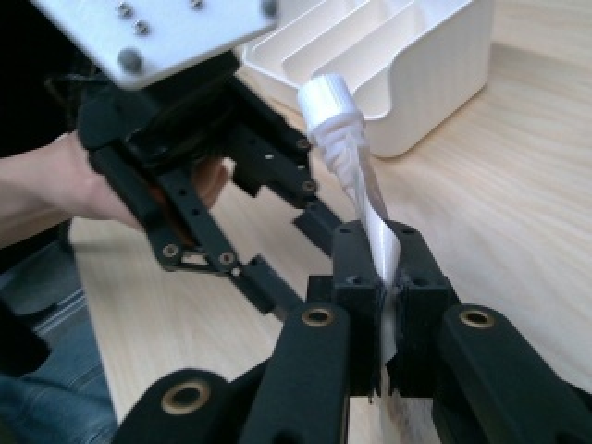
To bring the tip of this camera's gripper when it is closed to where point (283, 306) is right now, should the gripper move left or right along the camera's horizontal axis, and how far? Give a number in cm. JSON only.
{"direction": "left", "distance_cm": 2.4}

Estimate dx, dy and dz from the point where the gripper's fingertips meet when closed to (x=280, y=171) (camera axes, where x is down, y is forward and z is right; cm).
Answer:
(-3.1, 8.5, -2.6)

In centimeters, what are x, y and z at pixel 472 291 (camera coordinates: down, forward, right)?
(4.2, 23.3, 10.6)

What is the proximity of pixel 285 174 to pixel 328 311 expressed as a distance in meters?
0.130

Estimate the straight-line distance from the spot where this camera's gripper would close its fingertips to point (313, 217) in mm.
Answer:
83

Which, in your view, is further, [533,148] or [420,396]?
[533,148]

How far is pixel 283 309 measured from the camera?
174 mm

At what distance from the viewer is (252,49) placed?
0.414m

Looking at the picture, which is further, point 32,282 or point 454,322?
point 32,282

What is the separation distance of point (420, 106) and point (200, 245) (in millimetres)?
202

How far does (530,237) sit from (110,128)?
0.239m

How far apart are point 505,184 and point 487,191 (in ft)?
0.045

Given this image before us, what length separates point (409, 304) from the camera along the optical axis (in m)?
0.074

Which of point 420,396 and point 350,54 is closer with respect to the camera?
point 420,396

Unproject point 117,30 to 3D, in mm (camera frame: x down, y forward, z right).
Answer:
(-65, 141, -60)

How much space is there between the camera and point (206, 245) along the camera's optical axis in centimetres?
17.4

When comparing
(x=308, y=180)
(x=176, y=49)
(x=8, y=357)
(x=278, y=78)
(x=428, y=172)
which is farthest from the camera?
(x=8, y=357)

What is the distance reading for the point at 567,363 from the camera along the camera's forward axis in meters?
0.191

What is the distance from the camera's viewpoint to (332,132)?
0.121 meters

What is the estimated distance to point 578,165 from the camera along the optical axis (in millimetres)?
258

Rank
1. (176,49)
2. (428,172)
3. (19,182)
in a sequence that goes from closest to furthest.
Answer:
1. (176,49)
2. (19,182)
3. (428,172)

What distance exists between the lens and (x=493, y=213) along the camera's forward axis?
26.0 centimetres

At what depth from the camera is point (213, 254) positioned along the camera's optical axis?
0.569ft

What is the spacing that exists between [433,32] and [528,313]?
189 mm

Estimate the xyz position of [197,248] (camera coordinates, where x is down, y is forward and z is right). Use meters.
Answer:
(0.012, 0.182, -0.043)

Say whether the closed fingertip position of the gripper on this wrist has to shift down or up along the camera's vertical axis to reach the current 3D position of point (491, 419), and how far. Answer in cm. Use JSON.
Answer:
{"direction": "down", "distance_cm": 2.0}
